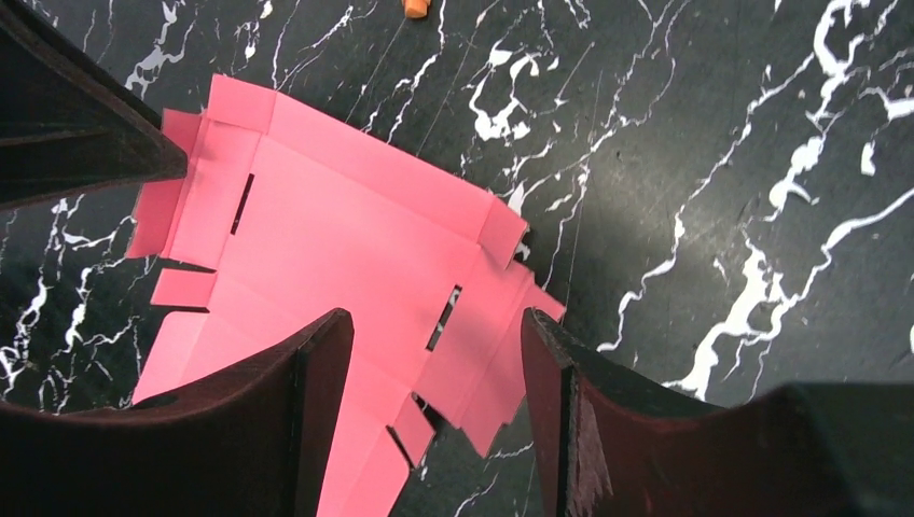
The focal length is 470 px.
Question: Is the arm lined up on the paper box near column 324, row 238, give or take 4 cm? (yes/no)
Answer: No.

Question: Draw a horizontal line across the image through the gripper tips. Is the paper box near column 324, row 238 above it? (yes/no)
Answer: Yes.

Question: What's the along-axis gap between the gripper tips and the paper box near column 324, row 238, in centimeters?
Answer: It's 7.5 cm.

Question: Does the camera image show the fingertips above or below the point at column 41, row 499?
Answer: In the camera image, the fingertips are above the point at column 41, row 499.

